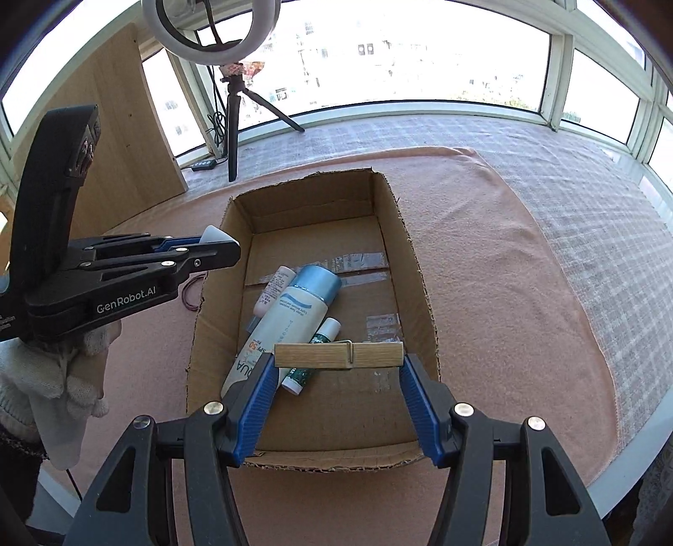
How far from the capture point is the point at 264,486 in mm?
164

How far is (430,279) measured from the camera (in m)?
0.243

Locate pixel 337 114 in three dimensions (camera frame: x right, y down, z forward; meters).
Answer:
(-0.001, -0.380, 0.465)

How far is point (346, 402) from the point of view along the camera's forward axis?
0.628ft

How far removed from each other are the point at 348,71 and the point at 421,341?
555mm

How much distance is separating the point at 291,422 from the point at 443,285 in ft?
0.610

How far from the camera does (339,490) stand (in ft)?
0.518

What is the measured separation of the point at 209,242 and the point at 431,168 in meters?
0.325

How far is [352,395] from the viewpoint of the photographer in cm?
19.4

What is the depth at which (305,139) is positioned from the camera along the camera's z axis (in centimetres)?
44.6

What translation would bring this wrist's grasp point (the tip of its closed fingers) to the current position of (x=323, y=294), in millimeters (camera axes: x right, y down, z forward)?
(-13, -34, 88)

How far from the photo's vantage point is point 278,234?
29.7 centimetres

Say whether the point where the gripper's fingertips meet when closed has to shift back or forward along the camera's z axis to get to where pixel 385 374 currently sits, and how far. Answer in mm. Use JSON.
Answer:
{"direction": "forward", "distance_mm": 68}

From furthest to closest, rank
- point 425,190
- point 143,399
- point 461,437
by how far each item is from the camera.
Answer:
point 425,190, point 143,399, point 461,437

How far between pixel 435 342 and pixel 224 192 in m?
0.391

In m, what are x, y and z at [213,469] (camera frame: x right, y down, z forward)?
(-0.032, 0.046, 0.049)

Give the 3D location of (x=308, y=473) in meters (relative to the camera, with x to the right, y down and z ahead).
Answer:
(-0.024, 0.144, 0.168)

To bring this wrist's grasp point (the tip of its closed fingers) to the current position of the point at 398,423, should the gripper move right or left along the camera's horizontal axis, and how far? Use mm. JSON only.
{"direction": "right", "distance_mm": 45}

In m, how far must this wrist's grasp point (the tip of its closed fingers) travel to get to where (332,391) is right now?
0.082

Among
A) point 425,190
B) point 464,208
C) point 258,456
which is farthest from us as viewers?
point 425,190

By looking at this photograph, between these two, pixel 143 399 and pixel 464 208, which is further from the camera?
pixel 464 208

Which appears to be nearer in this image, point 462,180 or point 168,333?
point 168,333

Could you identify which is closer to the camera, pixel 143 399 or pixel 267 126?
pixel 143 399

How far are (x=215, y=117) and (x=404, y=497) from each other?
2.070 feet

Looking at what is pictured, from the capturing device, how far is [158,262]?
0.368 ft

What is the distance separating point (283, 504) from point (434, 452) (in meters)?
0.170

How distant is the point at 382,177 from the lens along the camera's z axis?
236mm
